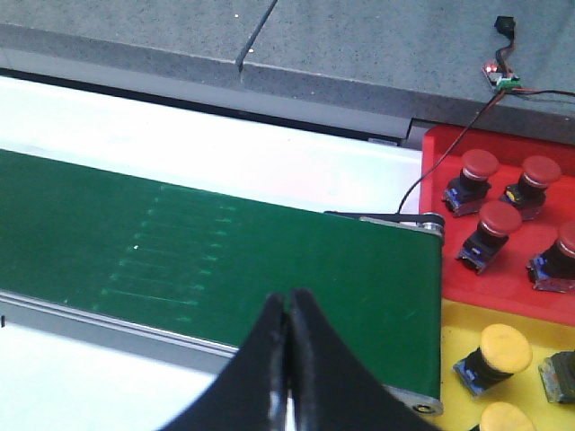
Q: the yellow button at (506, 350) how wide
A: 36 mm
